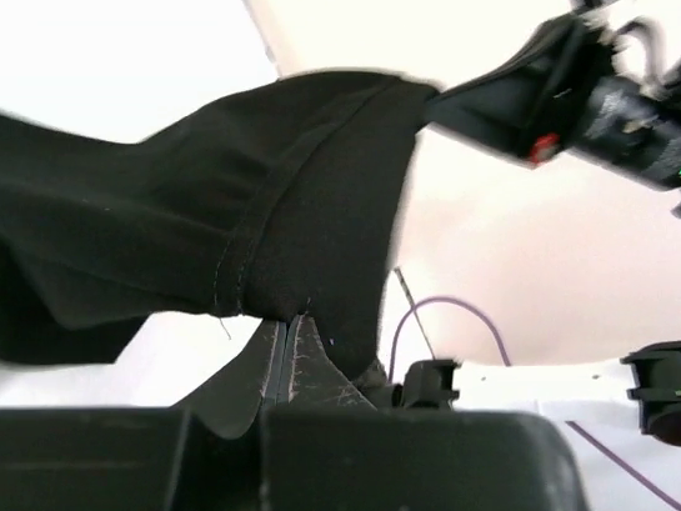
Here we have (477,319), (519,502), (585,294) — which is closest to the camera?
(519,502)

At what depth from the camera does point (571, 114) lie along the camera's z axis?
34.7 cm

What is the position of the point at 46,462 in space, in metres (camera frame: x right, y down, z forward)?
(-0.020, 0.014, 0.031)

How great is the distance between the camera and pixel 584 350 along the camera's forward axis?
0.901 m

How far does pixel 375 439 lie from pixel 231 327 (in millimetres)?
491

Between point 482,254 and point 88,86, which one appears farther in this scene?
point 482,254

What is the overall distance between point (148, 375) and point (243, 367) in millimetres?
341

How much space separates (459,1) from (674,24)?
0.251 meters

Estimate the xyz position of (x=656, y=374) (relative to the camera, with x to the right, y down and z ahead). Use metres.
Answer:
(0.332, 0.125, 0.530)

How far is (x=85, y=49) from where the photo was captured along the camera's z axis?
1.386 ft

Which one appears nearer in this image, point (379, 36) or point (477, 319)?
point (379, 36)

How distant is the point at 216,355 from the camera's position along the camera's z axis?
476 mm

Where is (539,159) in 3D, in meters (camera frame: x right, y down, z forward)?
(0.139, -0.067, 0.354)

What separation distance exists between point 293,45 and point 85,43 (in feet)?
1.319

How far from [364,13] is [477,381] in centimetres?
53.2

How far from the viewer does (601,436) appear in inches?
43.03

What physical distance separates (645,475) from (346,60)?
1097mm

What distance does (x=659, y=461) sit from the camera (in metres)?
1.092

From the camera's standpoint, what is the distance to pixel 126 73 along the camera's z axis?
45.9cm

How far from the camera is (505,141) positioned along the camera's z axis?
1.205 ft

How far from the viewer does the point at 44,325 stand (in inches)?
12.52

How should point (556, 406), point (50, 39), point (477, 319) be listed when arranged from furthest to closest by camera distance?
point (477, 319)
point (556, 406)
point (50, 39)

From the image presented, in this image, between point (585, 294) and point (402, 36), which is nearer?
point (402, 36)
